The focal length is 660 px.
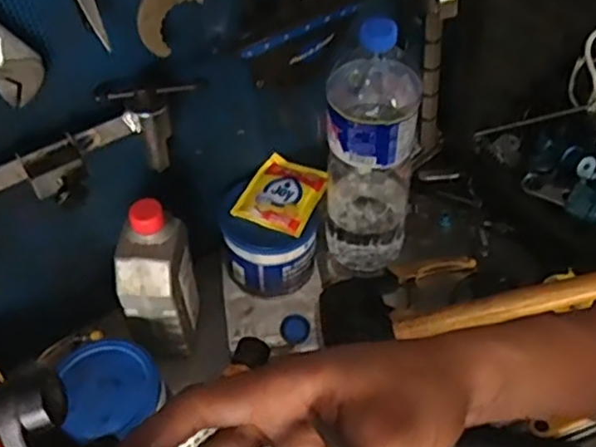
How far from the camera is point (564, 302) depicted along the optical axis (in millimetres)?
638

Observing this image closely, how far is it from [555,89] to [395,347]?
0.635 meters

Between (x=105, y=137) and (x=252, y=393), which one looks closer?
(x=252, y=393)

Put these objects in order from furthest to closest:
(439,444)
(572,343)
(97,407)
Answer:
1. (97,407)
2. (572,343)
3. (439,444)

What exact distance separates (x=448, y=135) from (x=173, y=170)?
360 mm

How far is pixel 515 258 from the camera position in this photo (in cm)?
75.0

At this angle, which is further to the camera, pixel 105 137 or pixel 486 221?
pixel 486 221

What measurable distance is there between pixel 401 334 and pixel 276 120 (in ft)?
0.864

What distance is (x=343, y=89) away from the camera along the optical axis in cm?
63.2

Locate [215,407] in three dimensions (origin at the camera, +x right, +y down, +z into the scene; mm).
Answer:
(-36, 80, 291)

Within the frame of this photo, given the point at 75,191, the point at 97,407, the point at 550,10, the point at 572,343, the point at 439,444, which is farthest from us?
the point at 550,10

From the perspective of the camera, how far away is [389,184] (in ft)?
2.415

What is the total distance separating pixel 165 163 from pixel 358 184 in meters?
0.245

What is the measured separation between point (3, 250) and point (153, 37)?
23.7cm

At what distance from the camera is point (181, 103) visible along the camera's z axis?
1.935ft

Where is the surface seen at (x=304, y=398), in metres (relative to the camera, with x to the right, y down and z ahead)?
(0.003, 0.076, 0.291)

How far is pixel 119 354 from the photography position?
59.8cm

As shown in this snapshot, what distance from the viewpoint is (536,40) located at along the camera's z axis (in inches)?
30.50

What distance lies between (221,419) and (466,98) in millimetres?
570

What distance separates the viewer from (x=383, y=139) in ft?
1.926

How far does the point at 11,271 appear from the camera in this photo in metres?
0.620

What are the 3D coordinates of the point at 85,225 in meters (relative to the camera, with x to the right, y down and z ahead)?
(-0.204, 0.002, 0.638)

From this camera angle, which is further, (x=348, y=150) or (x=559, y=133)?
(x=559, y=133)
